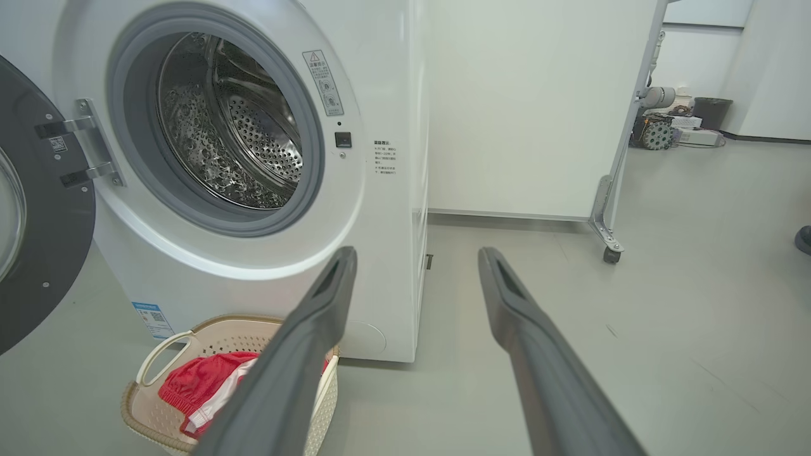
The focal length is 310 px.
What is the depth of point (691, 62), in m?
2.45
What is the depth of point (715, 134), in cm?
225.3
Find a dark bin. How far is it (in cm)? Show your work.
Pixel: (712, 111)
Opposite edges: (692, 110), (726, 115)
Span in the image = √((726 - 692)² + (115 - 110)²) = 34 px
Physical span ≈ 28.3 cm
Depth = focal length × physical span / span in the image = 310 × 28.3 / 34 = 258.0 cm
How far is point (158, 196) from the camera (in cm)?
49.7
